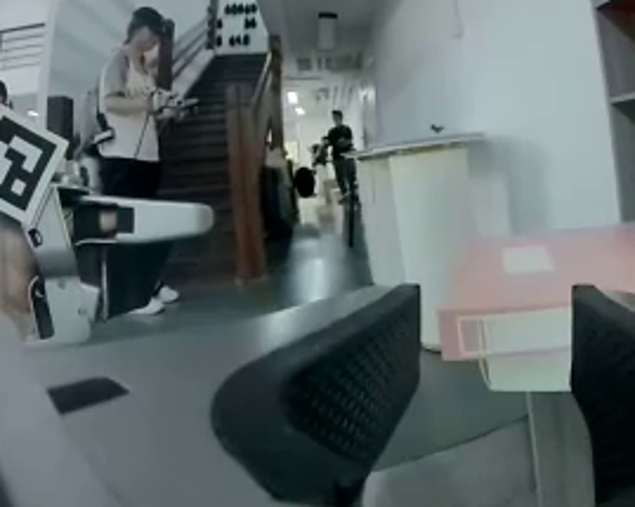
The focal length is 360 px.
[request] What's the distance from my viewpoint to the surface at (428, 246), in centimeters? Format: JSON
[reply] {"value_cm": 119.6}
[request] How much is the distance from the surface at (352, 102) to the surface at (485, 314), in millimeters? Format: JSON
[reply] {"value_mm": 4881}
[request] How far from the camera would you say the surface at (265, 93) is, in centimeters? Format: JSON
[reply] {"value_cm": 362.1}
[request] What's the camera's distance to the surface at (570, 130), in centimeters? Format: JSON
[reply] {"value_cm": 80.1}
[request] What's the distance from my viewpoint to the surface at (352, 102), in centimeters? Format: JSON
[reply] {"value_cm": 472.7}
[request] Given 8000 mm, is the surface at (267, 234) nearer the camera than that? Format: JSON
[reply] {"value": true}
